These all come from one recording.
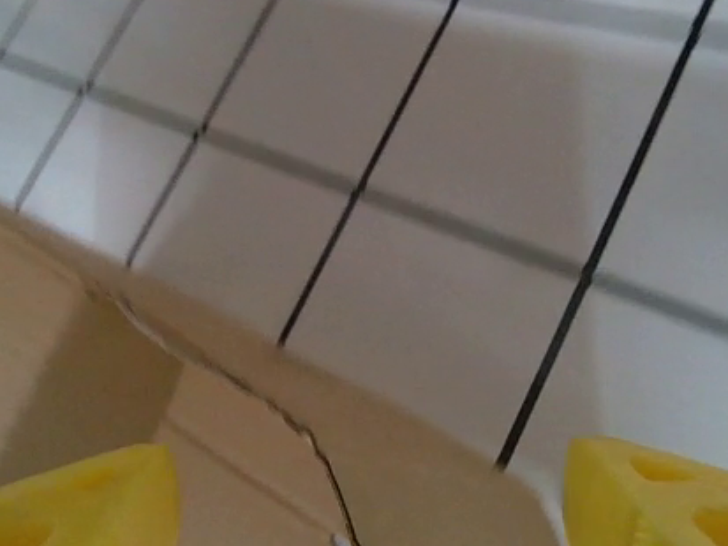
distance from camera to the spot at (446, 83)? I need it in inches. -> 11.4 inches
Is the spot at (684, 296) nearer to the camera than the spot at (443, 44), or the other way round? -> the spot at (684, 296)
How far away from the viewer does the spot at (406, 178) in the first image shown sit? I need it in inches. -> 11.2 inches
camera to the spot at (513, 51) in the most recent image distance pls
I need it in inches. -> 11.0 inches
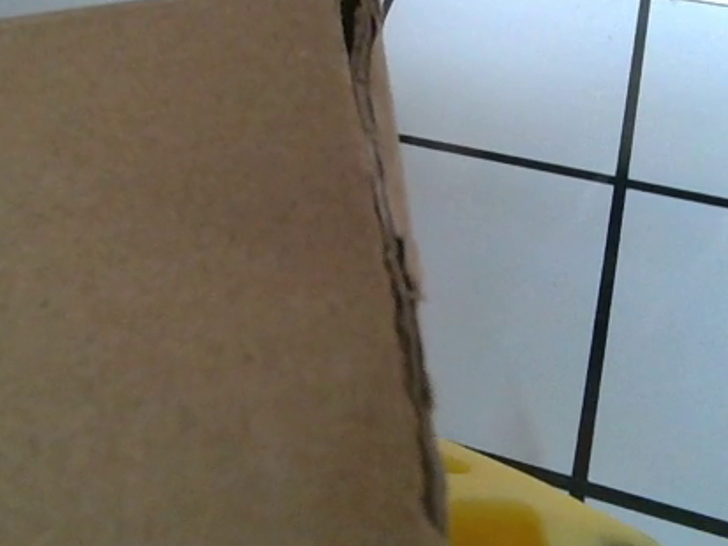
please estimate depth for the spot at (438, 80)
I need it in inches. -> 10.0 inches
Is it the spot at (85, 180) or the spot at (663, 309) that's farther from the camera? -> the spot at (663, 309)
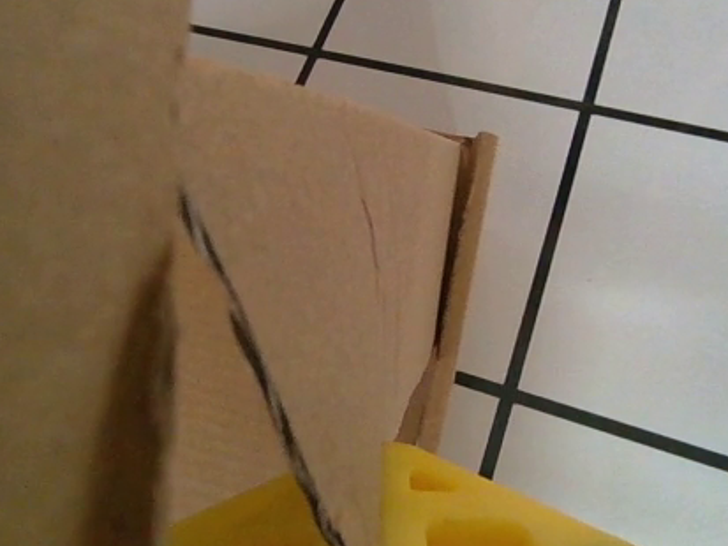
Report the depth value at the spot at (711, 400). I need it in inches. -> 7.6 inches
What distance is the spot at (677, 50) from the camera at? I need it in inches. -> 9.2 inches
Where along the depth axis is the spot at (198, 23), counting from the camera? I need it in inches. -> 10.5 inches
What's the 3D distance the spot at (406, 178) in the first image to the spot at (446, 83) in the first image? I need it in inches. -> 1.8 inches
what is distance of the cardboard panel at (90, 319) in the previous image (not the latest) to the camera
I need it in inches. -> 2.2 inches
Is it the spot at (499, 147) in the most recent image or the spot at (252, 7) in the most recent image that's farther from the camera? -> the spot at (252, 7) in the most recent image
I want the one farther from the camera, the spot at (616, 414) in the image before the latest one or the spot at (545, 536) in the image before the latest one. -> the spot at (616, 414) in the image before the latest one
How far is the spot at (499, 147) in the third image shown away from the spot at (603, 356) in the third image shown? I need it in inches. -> 3.0 inches
